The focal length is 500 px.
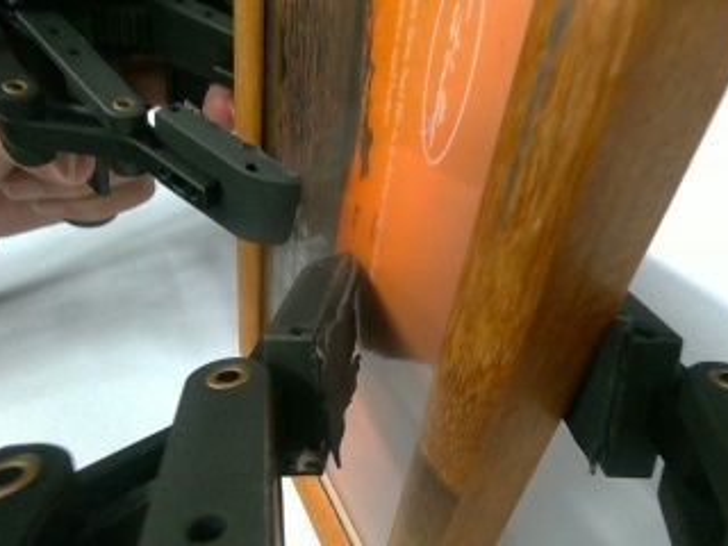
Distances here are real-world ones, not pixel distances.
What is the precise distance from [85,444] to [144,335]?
55 mm

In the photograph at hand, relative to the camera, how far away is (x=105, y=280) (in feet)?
0.96

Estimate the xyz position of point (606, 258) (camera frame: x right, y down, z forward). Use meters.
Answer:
(0.030, -0.002, 0.059)

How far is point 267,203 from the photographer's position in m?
0.12

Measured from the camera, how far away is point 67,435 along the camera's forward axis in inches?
8.71

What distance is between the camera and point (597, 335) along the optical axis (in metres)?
0.07

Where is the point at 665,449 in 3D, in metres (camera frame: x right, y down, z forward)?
(0.044, 0.025, 0.068)

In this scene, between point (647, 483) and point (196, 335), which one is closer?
point (647, 483)

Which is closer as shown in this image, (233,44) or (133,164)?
(133,164)

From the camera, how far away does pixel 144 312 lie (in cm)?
26.3

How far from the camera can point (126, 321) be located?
263 millimetres

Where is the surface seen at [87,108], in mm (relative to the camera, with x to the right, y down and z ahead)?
(-77, -46, 144)

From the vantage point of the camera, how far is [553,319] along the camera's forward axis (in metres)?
0.06

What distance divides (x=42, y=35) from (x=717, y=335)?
0.23 m

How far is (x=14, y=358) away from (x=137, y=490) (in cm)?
25.6

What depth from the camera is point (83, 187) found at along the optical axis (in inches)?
8.23

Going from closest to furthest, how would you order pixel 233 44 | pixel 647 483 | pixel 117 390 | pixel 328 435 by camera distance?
1. pixel 328 435
2. pixel 647 483
3. pixel 233 44
4. pixel 117 390

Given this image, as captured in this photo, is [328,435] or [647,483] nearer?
[328,435]

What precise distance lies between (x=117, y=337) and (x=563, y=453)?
214mm

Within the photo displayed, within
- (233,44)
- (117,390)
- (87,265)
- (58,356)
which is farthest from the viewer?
(87,265)

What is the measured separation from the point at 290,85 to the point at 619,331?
0.09 m

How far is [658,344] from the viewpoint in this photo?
0.220ft

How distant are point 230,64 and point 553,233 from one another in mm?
157
